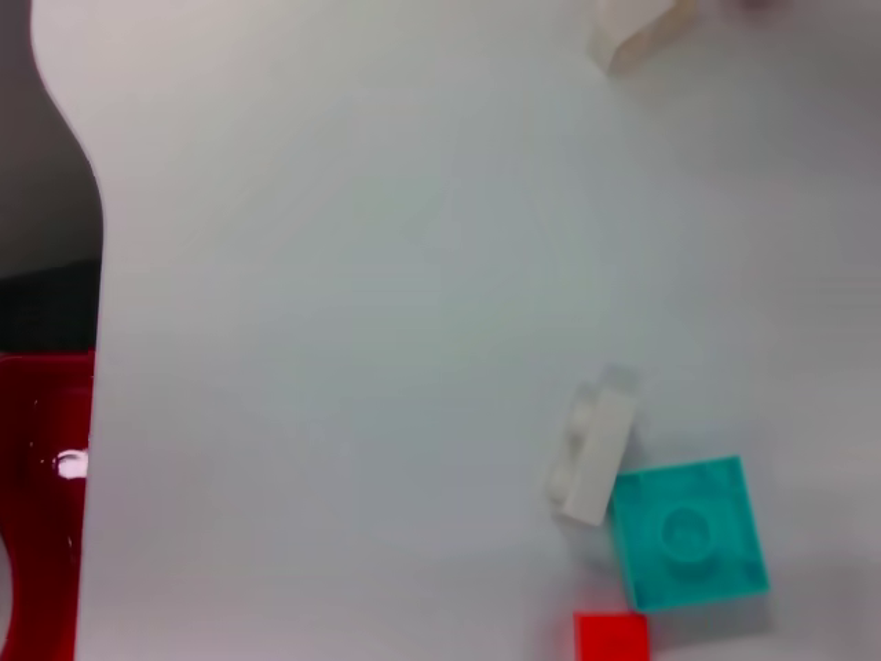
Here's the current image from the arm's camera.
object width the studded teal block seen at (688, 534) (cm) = 3.3
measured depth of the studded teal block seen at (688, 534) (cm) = 19.7
